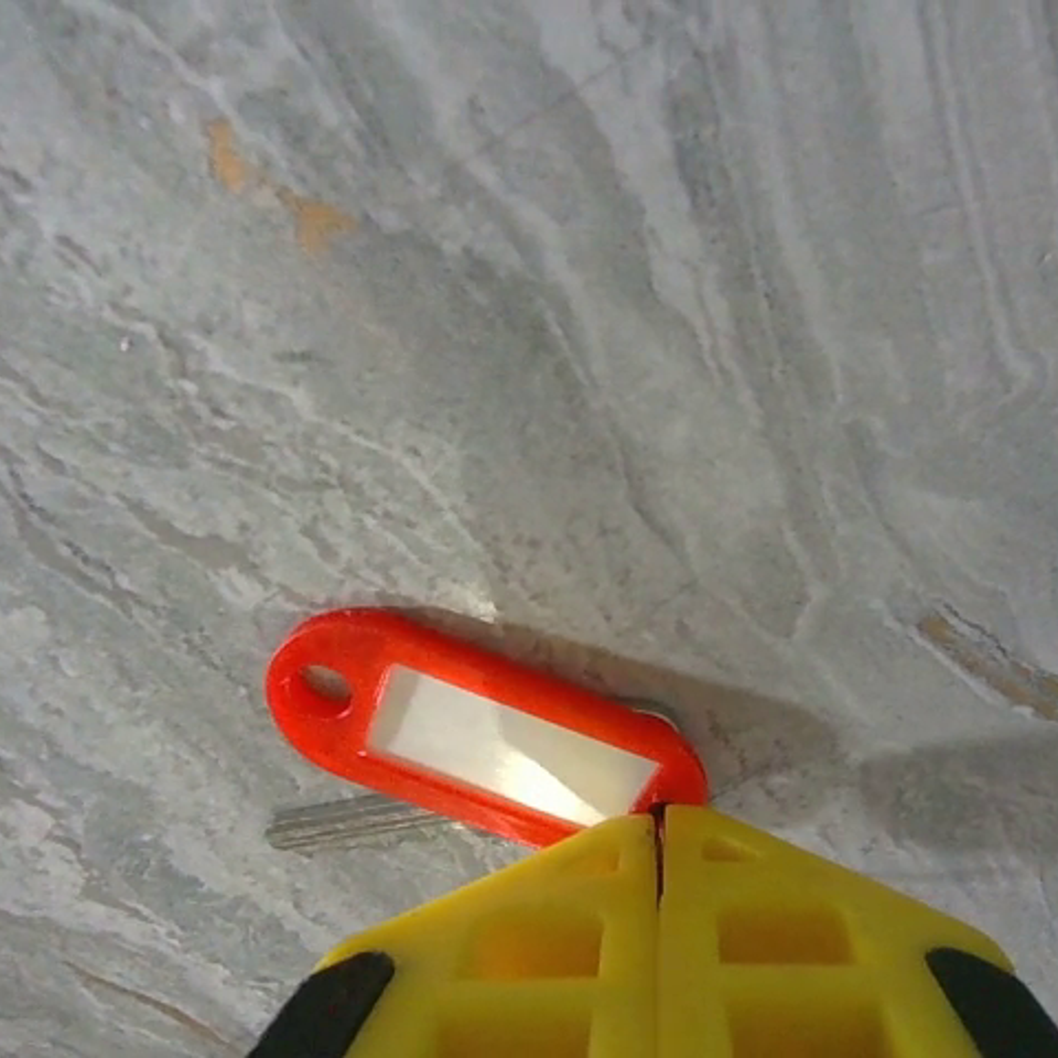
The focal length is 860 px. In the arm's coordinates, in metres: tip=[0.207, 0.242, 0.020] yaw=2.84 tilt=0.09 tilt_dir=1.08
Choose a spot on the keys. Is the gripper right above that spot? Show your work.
Keys: pixel (470, 739)
Where the gripper would land: (658, 814)
Gap right in the picture ≈ -0.020 m
Gap up in the picture ≈ 0.011 m
Picture right, in the arm's axes = (cos(yaw), sin(yaw)) = (cos(2.84), sin(2.84)) = (-0.955, 0.297)
Picture up, in the arm's axes = (-sin(yaw), cos(yaw)) = (-0.297, -0.955)
Move = gap right × picture right + gap up × picture up = -0.020 × (-0.955, 0.297) + 0.011 × (-0.297, -0.955) = (0.016, -0.016) m
Target = tip + move = (0.207, 0.242) + (0.016, -0.016) = (0.223, 0.226) m
Length of the move = √(0.016² + (-0.016)²) = 0.023 m
Lined up (within 0.02 m)? 0.023 ≥ 0.02, so no
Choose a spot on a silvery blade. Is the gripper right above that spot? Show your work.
Silvery blade: pixel (349, 825)
Where the gripper would land: (658, 814)
Gap right in the picture ≈ -0.037 m
Gap up in the picture ≈ -0.005 m
Picture right, in the arm's axes = (cos(yaw), sin(yaw)) = (cos(2.84), sin(2.84)) = (-0.955, 0.297)
Picture up, in the arm's axes = (-sin(yaw), cos(yaw)) = (-0.297, -0.955)
Move = gap right × picture right + gap up × picture up = -0.037 × (-0.955, 0.297) + (-0.005) × (-0.297, -0.955) = (0.037, -0.006) m
Target = tip + move = (0.207, 0.242) + (0.037, -0.006) = (0.244, 0.236) m
Length of the move = √(0.037² + (-0.006)²) = 0.037 m
Lined up (within 0.02 m)? 0.037 ≥ 0.02, so no
